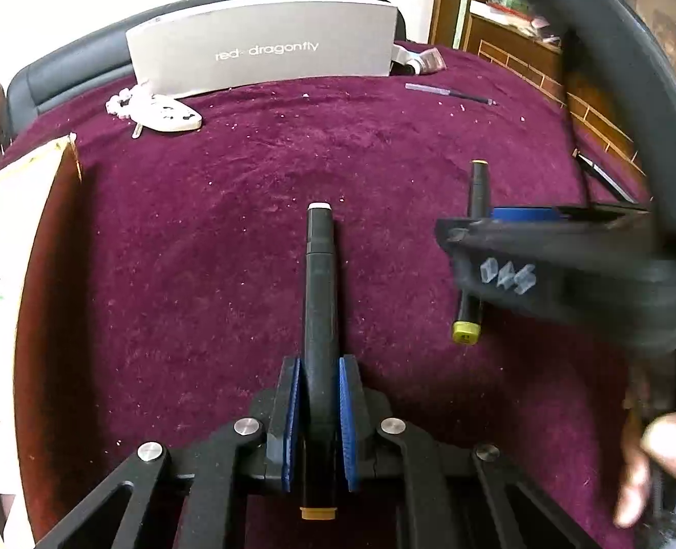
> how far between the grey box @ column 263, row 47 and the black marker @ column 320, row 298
Roughly 27.8 centimeters.
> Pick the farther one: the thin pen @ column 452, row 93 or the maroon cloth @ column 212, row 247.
The thin pen.
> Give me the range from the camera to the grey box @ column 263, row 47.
Roughly 25.2 centimeters.
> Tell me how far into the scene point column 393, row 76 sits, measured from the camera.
Roughly 32.1 centimeters.
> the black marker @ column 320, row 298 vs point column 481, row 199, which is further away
Point column 481, row 199.
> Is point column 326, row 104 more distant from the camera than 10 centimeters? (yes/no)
Yes.
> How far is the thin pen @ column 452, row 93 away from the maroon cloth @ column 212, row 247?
Roughly 32.8 centimeters.
